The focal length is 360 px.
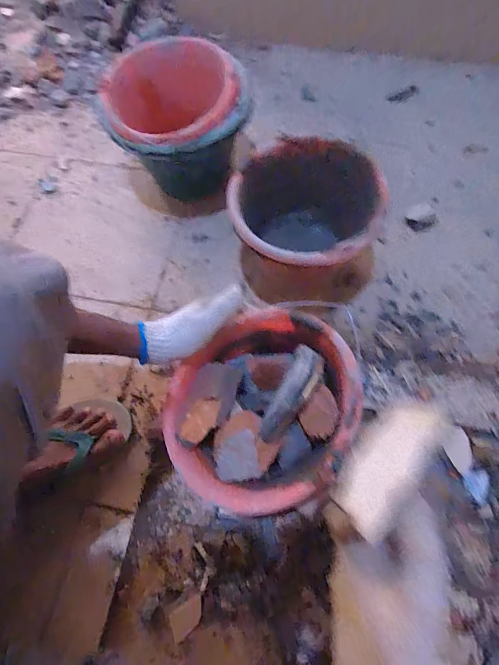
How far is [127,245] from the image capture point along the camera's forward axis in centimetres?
73.4

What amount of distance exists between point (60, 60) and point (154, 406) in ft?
3.06

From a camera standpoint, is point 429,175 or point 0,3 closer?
point 429,175

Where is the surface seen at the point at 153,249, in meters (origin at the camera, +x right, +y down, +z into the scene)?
(-0.195, -0.168, 0.724)

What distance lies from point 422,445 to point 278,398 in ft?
0.90

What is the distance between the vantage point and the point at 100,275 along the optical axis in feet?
2.32

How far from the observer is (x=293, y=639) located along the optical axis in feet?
1.57

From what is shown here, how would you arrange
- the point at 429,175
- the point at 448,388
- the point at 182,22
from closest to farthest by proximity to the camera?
the point at 448,388 → the point at 429,175 → the point at 182,22

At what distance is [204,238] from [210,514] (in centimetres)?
49.9

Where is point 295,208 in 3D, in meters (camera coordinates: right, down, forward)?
(0.084, -0.227, 0.658)

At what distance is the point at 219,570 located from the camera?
1.660 feet

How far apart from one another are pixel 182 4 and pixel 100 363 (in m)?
0.92

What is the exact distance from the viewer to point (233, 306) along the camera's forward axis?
44.2cm

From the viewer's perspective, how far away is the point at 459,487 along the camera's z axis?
20.93 inches

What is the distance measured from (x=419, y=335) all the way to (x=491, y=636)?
1.417 feet

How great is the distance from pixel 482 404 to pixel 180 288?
1.837 ft

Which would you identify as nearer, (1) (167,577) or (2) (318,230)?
(1) (167,577)

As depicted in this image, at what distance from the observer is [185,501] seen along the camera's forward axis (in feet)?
1.82

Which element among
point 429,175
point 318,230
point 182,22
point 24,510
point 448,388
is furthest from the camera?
point 182,22

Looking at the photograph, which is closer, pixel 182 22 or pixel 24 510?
pixel 24 510

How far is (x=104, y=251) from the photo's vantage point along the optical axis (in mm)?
731

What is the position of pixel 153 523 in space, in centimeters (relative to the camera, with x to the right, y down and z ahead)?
(-14.5, 28.9, 54.0)

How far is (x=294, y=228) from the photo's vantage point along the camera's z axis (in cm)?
67.7
